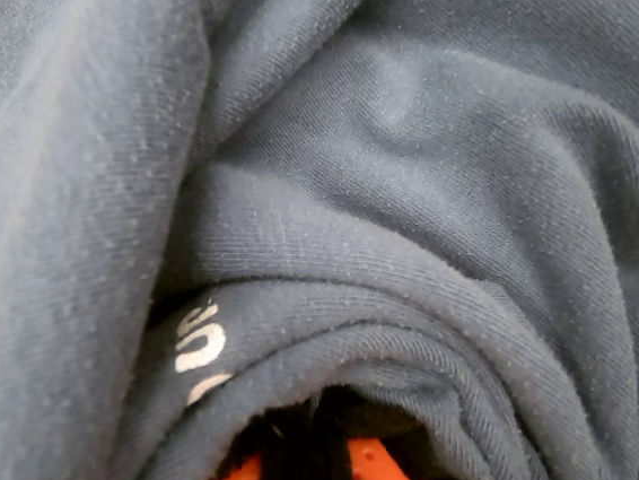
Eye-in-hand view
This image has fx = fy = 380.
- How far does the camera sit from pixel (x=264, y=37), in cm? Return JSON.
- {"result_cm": 7.5}
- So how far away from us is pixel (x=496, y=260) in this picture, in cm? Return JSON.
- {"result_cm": 8.6}
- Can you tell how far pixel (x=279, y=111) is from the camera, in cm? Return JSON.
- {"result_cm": 8.3}
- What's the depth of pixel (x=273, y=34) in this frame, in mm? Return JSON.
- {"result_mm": 75}
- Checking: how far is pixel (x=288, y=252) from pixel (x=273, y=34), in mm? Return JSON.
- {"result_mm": 43}
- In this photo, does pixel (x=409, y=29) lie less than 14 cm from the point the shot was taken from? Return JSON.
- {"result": true}
